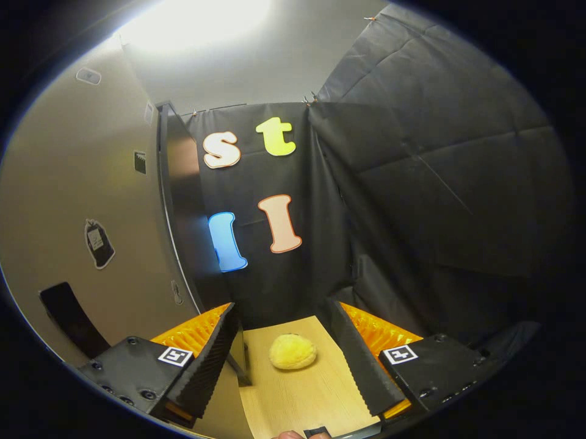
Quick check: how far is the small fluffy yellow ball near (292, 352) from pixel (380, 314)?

About 15.4 in.

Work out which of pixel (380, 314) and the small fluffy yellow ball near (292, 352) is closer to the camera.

The small fluffy yellow ball near (292, 352).

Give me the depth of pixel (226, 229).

About 30.6 in.

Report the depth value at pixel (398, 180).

About 19.0 in.

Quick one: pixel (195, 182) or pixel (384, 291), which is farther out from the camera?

Pixel (384, 291).

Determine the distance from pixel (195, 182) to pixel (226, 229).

About 12.2 in.

